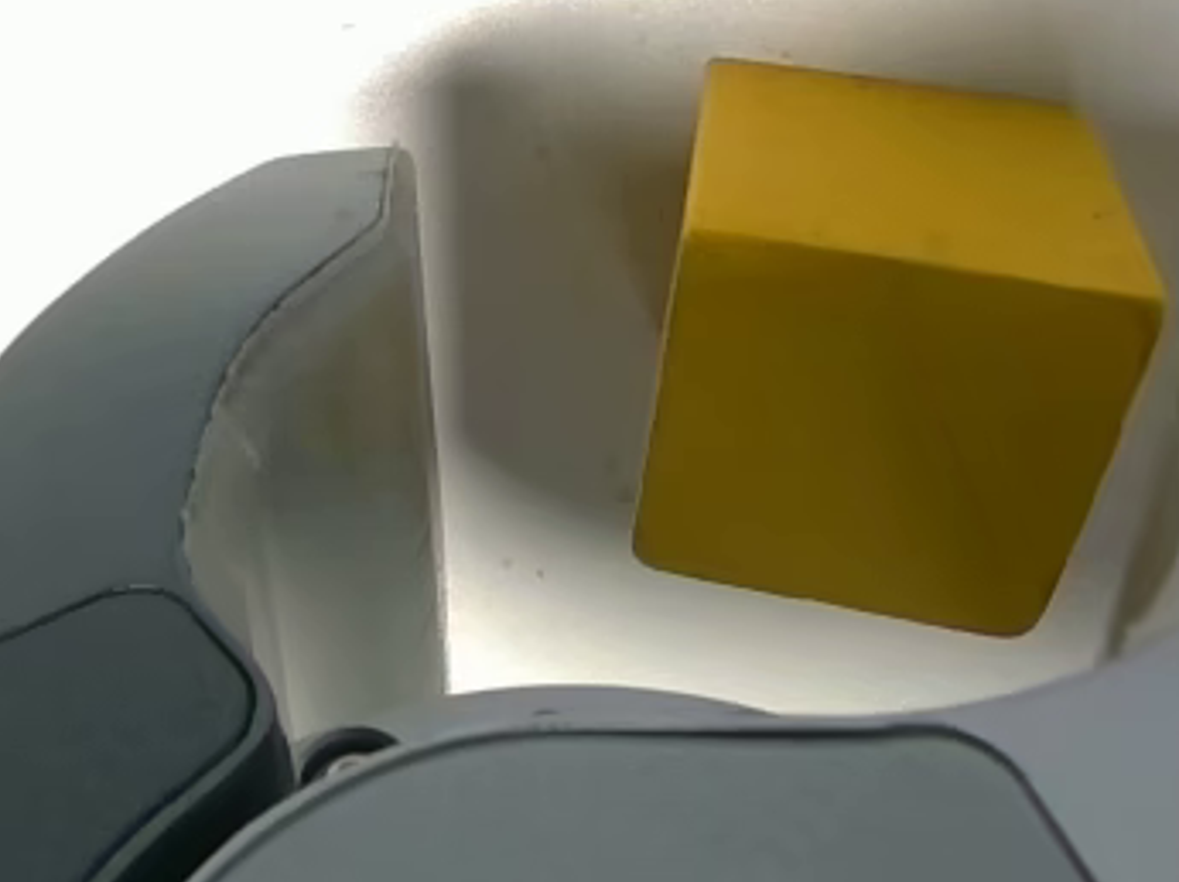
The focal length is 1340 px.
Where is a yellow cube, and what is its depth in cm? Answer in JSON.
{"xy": [893, 340], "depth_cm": 11.4}
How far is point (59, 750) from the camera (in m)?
0.067
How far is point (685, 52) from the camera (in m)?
0.145
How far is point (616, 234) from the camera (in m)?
0.159
